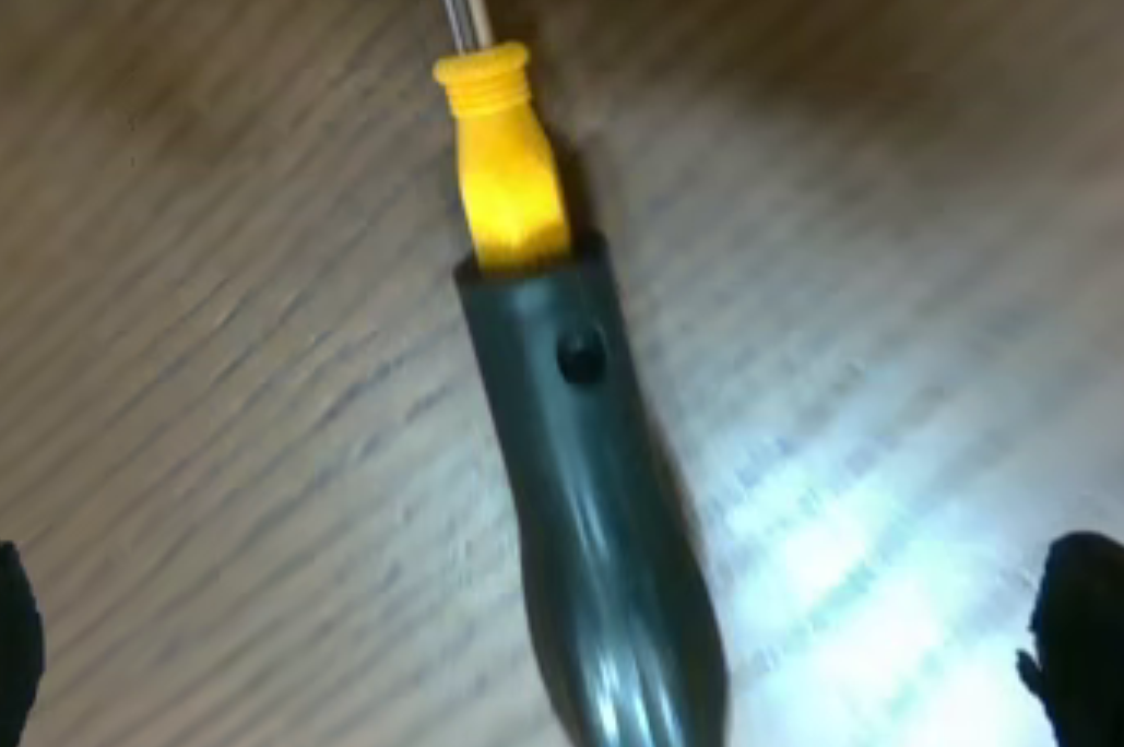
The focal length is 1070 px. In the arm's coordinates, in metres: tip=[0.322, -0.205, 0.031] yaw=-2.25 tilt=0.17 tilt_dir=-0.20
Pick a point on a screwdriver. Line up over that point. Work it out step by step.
Screwdriver: at (614, 584)
Where the gripper would land: (533, 479)
Error right in the picture: about 0.009 m
Error up in the picture: about -0.013 m
Picture right, in the arm's axes = (cos(yaw), sin(yaw)) = (cos(-2.25), sin(-2.25)) = (-0.628, -0.778)
Picture up, in the arm's axes = (-sin(yaw), cos(yaw)) = (0.778, -0.628)
Move = error right * picture right + error up * picture up = 0.009 * (-0.628, -0.778) + (-0.013) * (0.778, -0.628) = (-0.016, 0.001) m
Goal = tip + move = (0.322, -0.205) + (-0.016, 0.001) = (0.306, -0.204) m
Distance to move = sqrt((-0.016)^2 + 0.001^2) = 0.016 m
Lined up before the move (within 0.02 m)? 0.016 < 0.02, so yes
